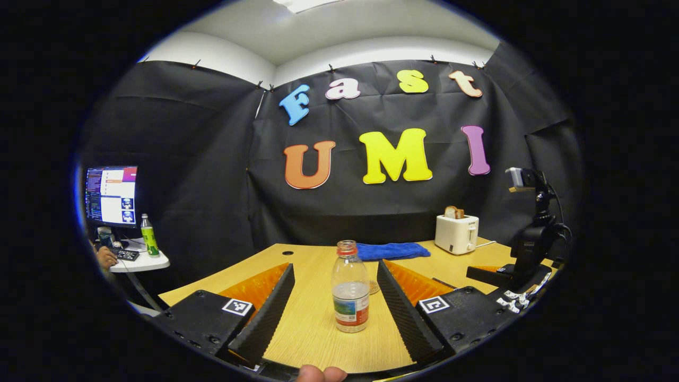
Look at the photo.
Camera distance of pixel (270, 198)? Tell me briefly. About 84.7 centimetres from the camera.
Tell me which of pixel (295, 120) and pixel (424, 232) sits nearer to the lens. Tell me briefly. Pixel (424, 232), it seems.
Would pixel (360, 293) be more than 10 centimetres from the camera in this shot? Yes
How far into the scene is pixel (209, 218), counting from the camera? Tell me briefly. 66.1 centimetres from the camera.
